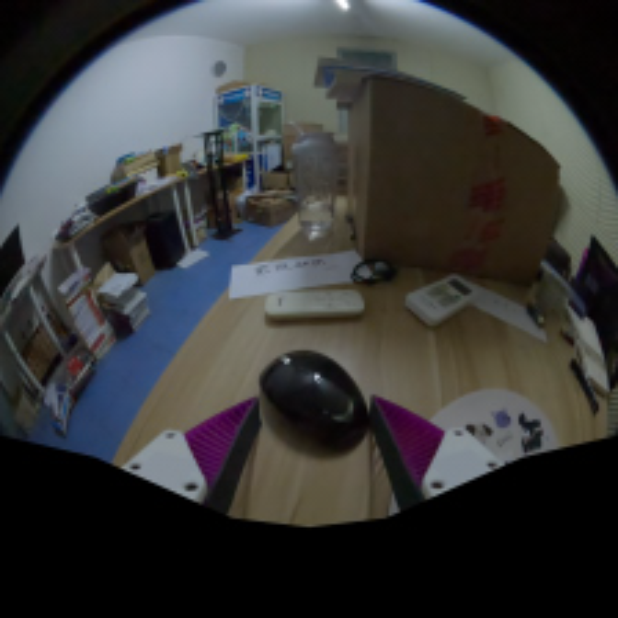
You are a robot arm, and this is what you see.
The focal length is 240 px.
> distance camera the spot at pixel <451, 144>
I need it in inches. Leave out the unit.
9.3
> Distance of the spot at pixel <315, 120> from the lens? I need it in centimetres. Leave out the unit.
286.5
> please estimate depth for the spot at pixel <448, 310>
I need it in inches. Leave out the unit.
10.8
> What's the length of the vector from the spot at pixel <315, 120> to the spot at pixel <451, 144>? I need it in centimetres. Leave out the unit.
374.3
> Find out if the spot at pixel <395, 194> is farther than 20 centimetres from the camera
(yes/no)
Yes.
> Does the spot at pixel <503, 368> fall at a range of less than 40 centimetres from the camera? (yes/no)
Yes.
